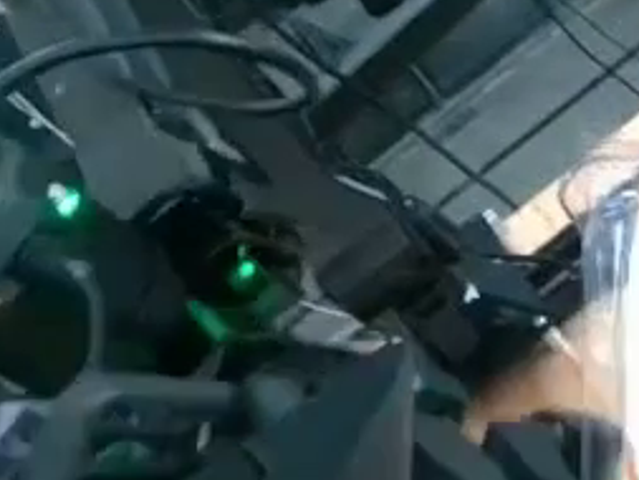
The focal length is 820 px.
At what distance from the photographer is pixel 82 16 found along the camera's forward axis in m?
0.38

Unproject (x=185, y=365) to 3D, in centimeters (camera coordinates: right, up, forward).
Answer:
(-3.8, -3.7, 25.9)

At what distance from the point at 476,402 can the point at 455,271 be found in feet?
0.32

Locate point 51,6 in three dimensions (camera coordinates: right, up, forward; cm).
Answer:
(-11.3, 10.3, 38.8)

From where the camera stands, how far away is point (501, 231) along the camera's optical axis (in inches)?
27.51

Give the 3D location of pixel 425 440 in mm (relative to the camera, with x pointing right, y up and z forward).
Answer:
(25, -46, 186)

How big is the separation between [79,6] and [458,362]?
0.33 m

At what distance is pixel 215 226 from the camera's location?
0.962 ft

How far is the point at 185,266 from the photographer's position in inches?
10.84

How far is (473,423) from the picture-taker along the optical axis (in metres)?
0.56

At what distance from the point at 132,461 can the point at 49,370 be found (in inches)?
3.01

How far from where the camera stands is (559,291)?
57.1cm

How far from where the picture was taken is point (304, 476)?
0.230 ft

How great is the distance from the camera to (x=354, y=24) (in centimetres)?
101.0

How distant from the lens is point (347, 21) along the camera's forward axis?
102.0 cm
